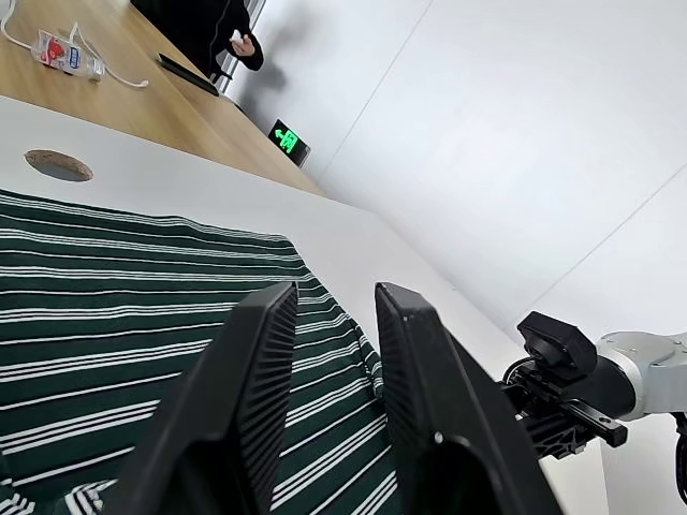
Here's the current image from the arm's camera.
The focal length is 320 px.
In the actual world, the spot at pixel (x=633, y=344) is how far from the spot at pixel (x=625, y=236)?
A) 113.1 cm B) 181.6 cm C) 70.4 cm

C) 70.4 cm

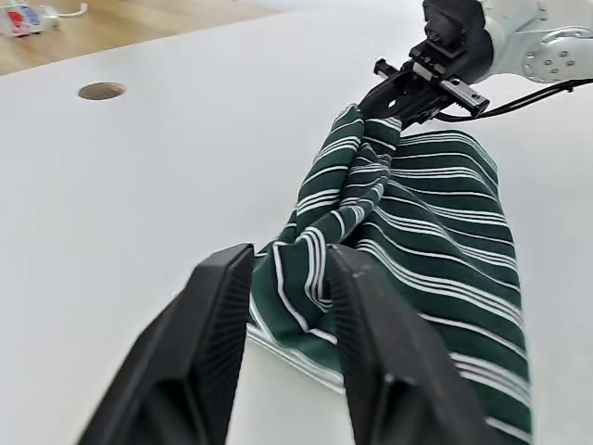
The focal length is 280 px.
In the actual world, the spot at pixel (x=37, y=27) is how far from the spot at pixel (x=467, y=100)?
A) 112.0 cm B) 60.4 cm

B) 60.4 cm

